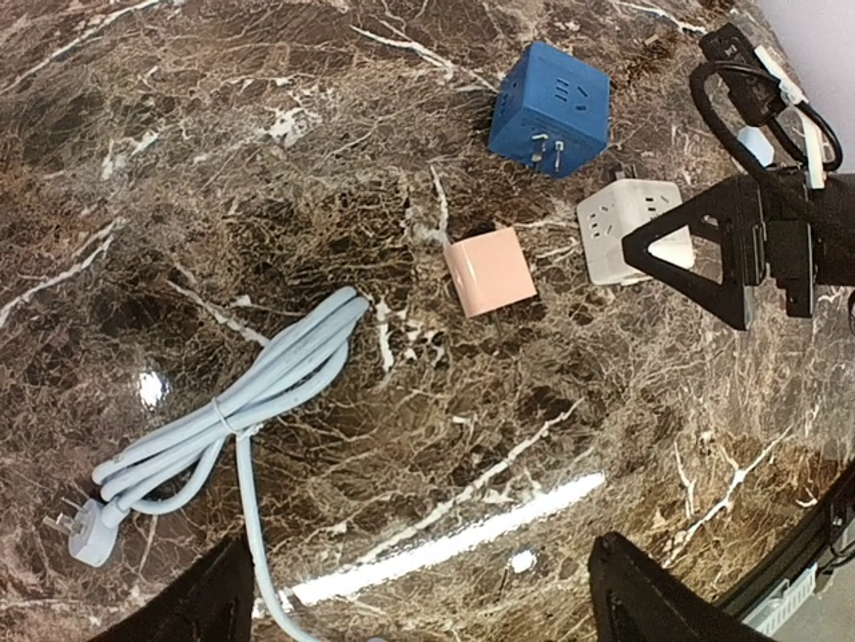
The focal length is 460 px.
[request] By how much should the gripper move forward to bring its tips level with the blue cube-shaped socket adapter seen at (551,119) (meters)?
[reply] That'd be 0.202 m.
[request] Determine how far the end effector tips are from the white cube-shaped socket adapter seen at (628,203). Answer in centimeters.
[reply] Roughly 23.3 cm.
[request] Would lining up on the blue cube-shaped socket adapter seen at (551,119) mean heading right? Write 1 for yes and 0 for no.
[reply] 1
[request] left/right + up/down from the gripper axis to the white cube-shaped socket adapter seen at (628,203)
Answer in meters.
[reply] Shift 0.122 m right and 0.051 m up.
